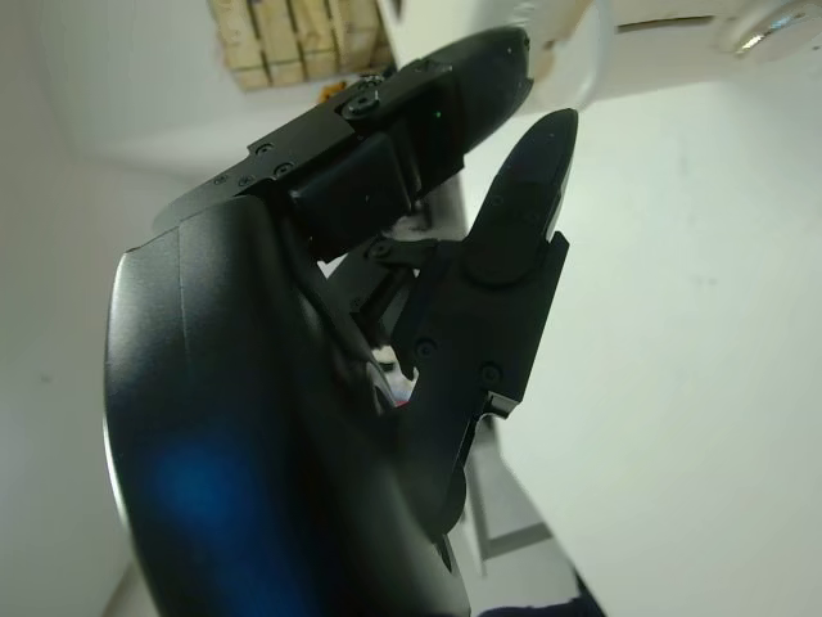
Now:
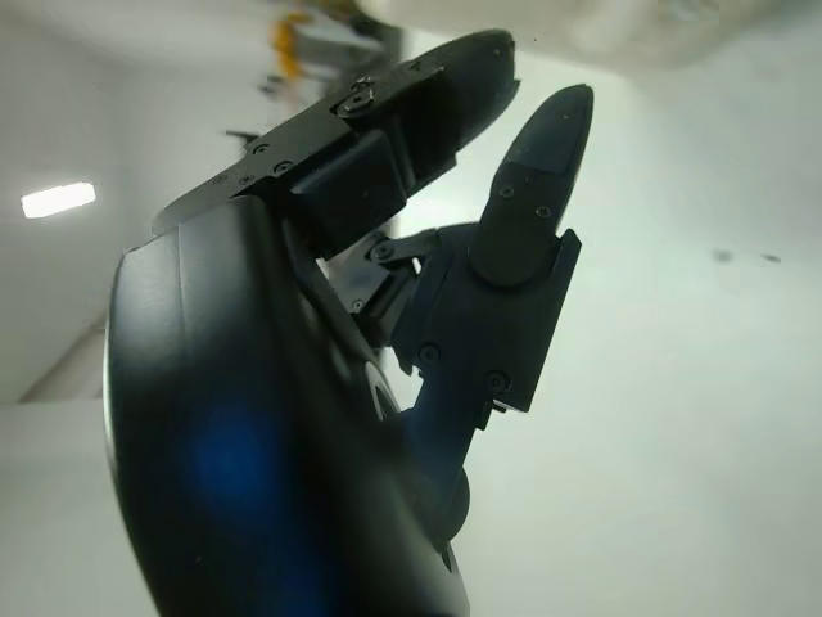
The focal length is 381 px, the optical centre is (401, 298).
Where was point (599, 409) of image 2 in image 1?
[783, 452]
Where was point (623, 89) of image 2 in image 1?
[712, 92]
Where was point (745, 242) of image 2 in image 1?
out of view
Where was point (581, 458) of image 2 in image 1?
[772, 510]
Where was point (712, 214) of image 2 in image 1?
out of view
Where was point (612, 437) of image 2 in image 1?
[807, 485]
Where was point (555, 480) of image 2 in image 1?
[743, 535]
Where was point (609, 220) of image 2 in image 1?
[737, 235]
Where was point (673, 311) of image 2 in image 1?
out of view
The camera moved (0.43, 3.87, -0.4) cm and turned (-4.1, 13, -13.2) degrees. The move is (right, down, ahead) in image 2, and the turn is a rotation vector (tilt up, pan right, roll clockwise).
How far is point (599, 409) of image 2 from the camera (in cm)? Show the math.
In image 1: (783, 452)
Lens distortion: too large to triangulate
Depth by eye ~ 28.1 cm
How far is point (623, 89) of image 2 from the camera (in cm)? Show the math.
In image 1: (712, 92)
Lens distortion: small
Without the rotation = (712, 92) rotated by (4.1, -13, 13.2) degrees = (631, 149)
Disparity in y = 149 - 89 = 60 px
Pixels from centre = 149 - 298 = -149 px
Depth = (focal length * move down - pixels from centre * move ahead) / disparity = (381 * 3.87 - (-149) * (-0.4)) / 60 = (1474.47 - 59.6) / 60 = 1414.87 / 60 = 23.6 cm
